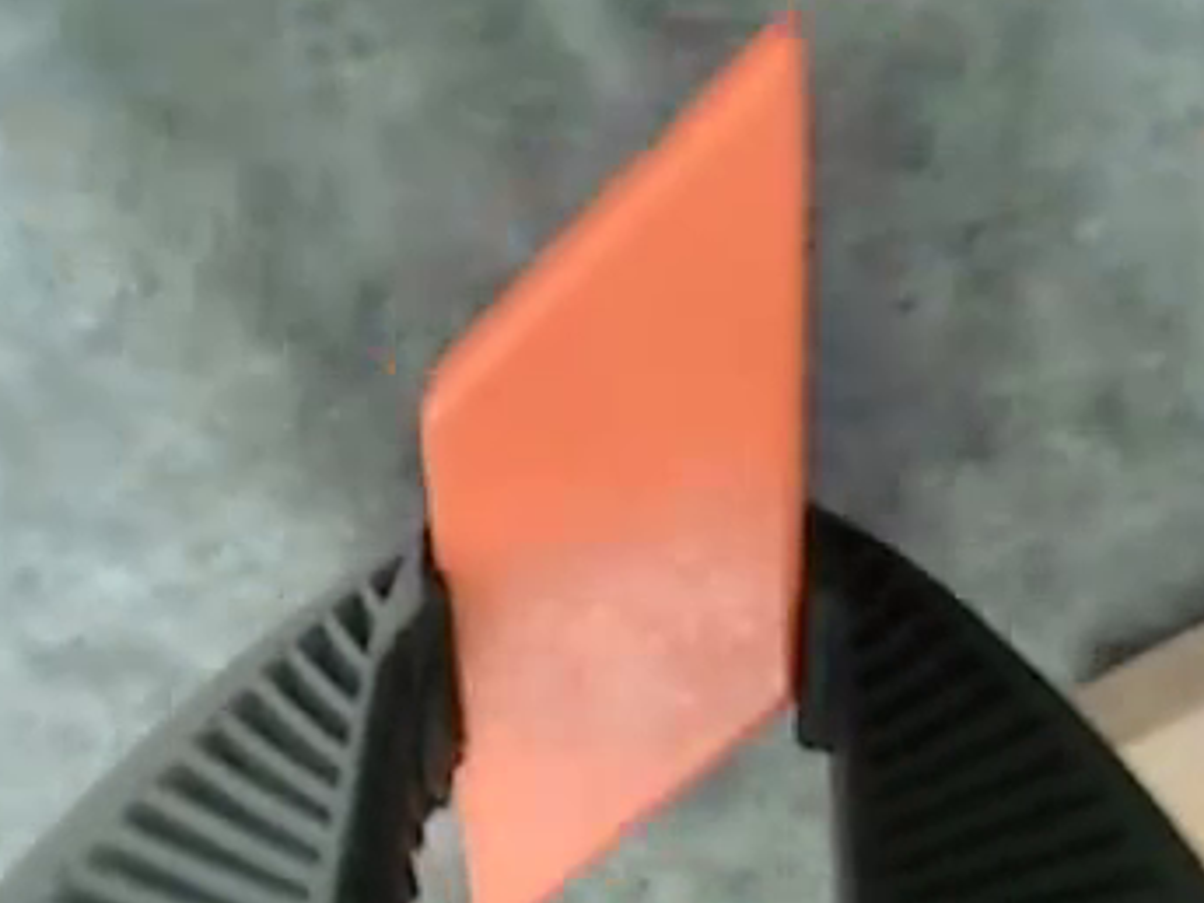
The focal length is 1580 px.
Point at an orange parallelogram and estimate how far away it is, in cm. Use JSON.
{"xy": [617, 453], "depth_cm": 11.0}
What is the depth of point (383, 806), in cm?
9.9
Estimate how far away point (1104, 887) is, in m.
0.09
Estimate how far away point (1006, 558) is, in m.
0.13
